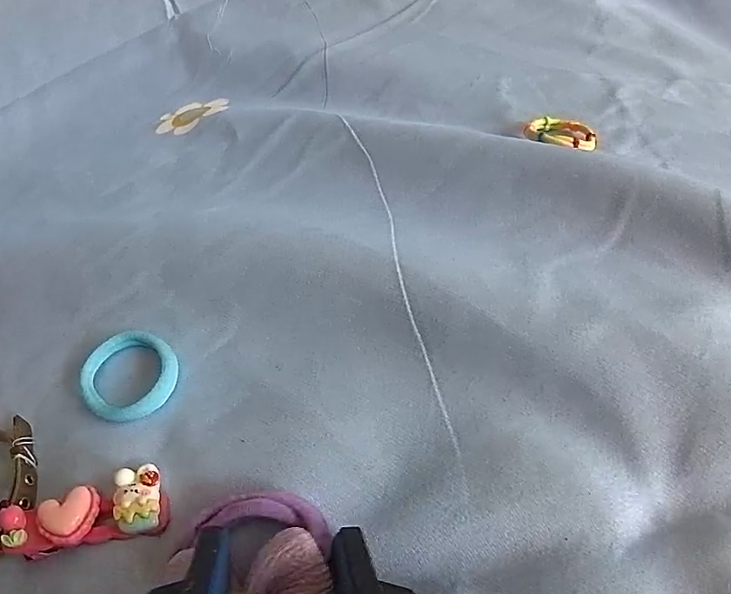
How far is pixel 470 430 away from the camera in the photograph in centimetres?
12.9

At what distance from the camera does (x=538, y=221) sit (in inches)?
6.67

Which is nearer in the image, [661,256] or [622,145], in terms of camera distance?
[661,256]

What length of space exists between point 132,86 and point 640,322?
347 millimetres

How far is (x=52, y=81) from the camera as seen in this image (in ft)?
1.13

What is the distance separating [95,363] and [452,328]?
0.12 meters

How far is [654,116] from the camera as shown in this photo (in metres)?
0.22

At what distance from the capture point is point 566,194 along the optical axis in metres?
0.17

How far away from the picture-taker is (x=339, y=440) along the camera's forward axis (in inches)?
5.35

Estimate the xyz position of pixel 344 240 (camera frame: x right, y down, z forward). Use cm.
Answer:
(-0.7, -1.9, 17.6)

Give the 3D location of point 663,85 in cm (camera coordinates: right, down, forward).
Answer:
(16.3, -12.1, 24.3)

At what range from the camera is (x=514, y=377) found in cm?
13.4

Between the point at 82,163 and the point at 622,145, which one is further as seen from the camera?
the point at 82,163

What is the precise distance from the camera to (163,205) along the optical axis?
230mm

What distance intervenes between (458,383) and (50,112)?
0.37m

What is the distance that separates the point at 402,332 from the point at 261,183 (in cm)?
10.8

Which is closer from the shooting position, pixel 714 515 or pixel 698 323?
pixel 714 515
